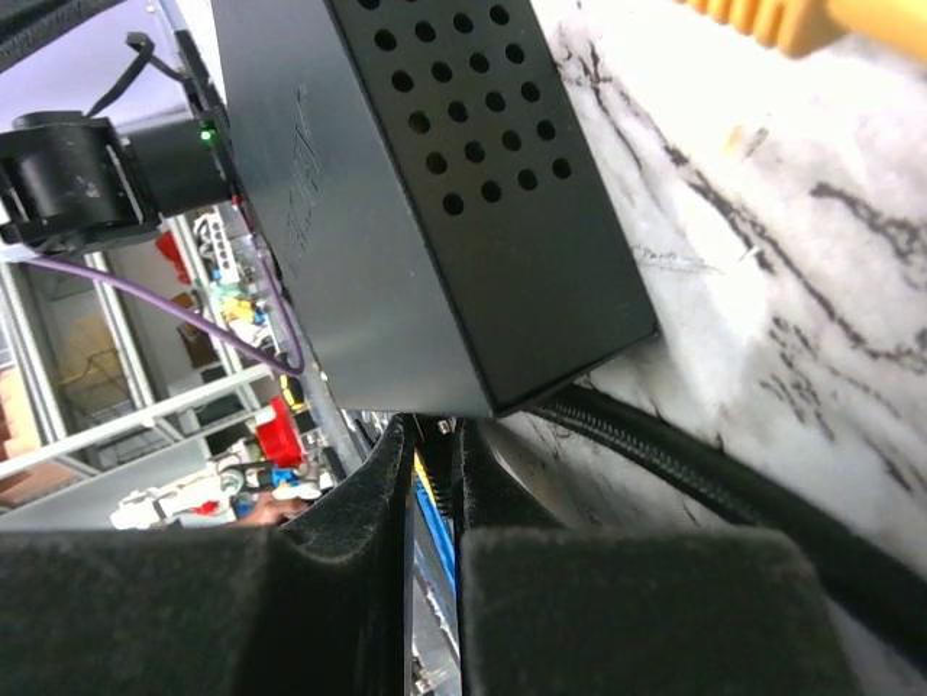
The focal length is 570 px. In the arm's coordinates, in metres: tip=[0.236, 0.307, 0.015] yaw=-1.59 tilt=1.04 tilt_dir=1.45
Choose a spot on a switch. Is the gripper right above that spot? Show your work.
Switch: at (435, 189)
Where the gripper would land: (472, 413)
Offset right in the picture ≈ 0.031 m (as if seen from straight overhead; perspective puts the point's pixel left of the landing spot)
Offset up in the picture ≈ 0.088 m
Picture right, in the arm's axes = (cos(yaw), sin(yaw)) = (cos(-1.59), sin(-1.59)) = (-0.019, -1.000)
Picture up, in the arm's axes = (-sin(yaw), cos(yaw)) = (1.000, -0.019)
Move = offset right × picture right + offset up × picture up = 0.031 × (-0.019, -1.000) + 0.088 × (1.000, -0.019) = (0.087, -0.033) m
Goal = tip + move = (0.236, 0.307) + (0.087, -0.033) = (0.323, 0.274) m
Length of the move = √(0.087² + (-0.033)²) = 0.093 m
Lined up (within 0.02 m)? 0.093 ≥ 0.02, so no
